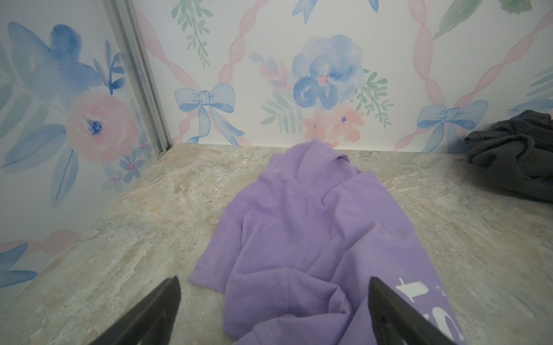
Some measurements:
How far forward until the jaws are level with the lavender cloth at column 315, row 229 (cm)?
12.8 centimetres
Looking down from my wrist, is the lavender cloth off to my left?
No
